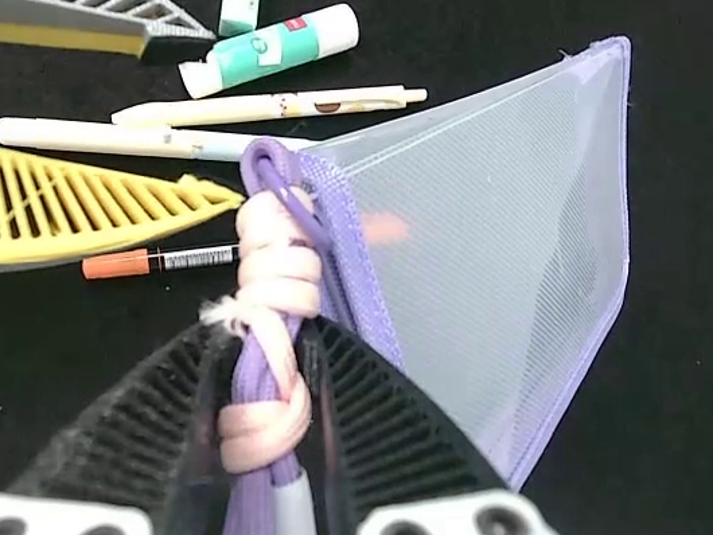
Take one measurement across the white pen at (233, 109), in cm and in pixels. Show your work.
True span ≈ 14.4 cm
Opposite edges: (112, 118), (427, 96)
Apparent span = sqrt((427 - 112)^2 + (118 - 96)^2) = 316 px
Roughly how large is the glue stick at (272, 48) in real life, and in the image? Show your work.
True span ≈ 8.3 cm
Opposite edges: (182, 78), (357, 21)
Apparent span = sqrt((357 - 182)^2 + (78 - 21)^2) = 184 px
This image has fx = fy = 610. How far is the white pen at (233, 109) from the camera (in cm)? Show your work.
Distance = focal length * true span / apparent span = 610 * 14.4 / 316 = 27.8 cm
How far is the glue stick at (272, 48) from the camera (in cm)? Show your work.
Distance = focal length * true span / apparent span = 610 * 8.3 / 184 = 27.5 cm
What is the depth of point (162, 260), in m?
0.256
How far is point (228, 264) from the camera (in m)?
0.264
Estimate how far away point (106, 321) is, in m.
0.250
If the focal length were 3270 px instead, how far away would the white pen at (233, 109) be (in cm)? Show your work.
Distance = focal length * true span / apparent span = 3270 * 14.4 / 316 = 149.0 cm
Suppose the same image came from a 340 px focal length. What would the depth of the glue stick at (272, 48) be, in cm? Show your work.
Distance = focal length * true span / apparent span = 340 * 8.3 / 184 = 15.3 cm
